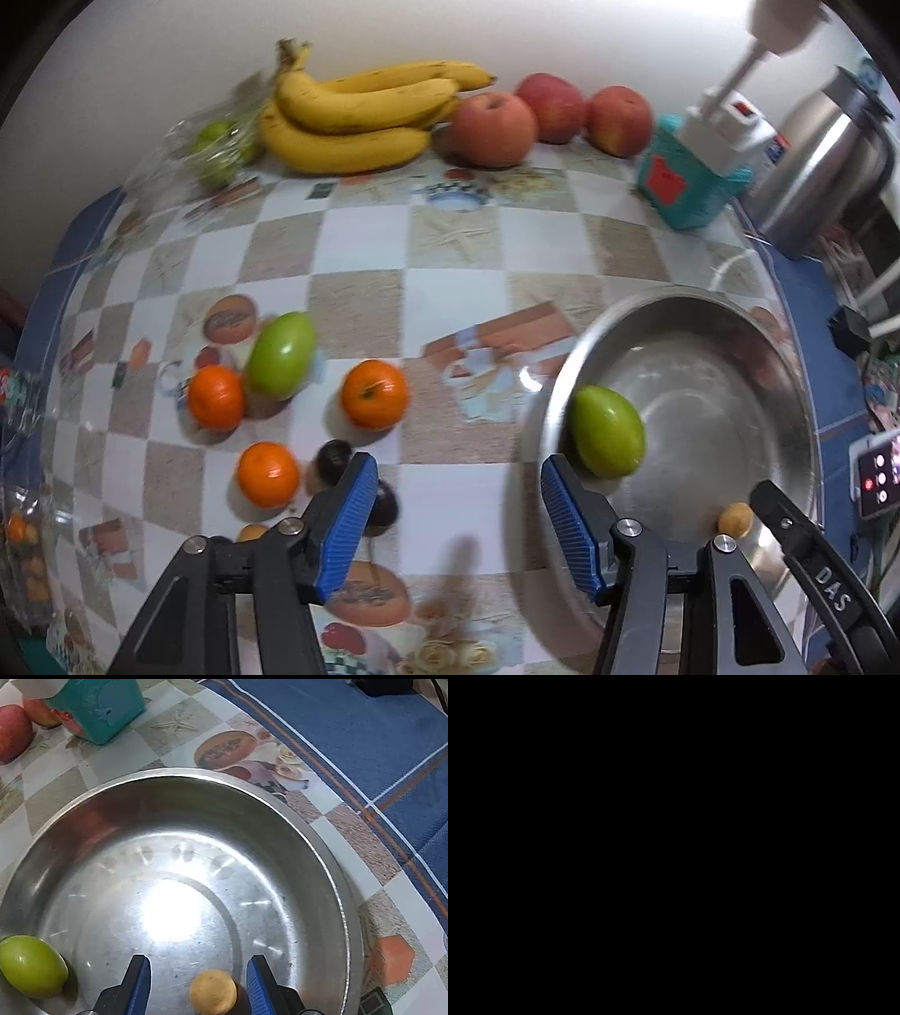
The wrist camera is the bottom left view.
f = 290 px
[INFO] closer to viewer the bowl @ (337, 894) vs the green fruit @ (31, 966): bowl
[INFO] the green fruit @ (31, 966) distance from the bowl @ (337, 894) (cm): 17.9
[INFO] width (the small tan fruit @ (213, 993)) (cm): 2.6
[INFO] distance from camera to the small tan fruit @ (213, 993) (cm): 14.3
